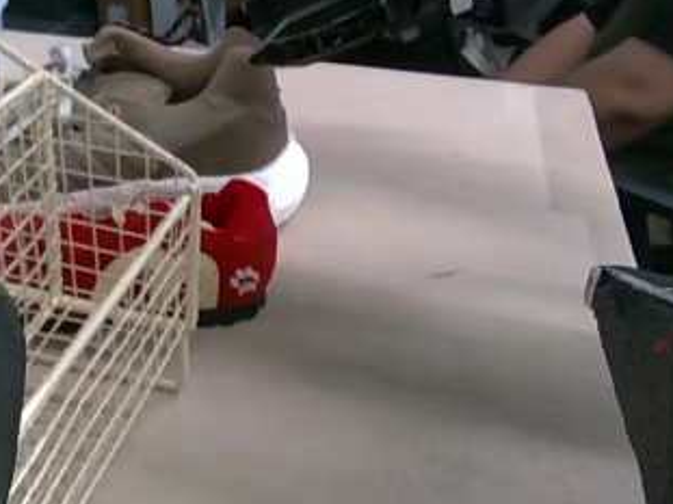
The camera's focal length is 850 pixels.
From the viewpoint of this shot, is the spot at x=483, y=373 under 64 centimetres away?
yes
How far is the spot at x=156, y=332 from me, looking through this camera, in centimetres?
roughly 37.4 centimetres
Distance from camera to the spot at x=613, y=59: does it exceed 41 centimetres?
yes
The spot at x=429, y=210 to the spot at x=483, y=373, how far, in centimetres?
roughly 15.4 centimetres
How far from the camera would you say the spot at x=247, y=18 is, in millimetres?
roughly 451 millimetres
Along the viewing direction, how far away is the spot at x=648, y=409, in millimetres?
roughly 94 millimetres
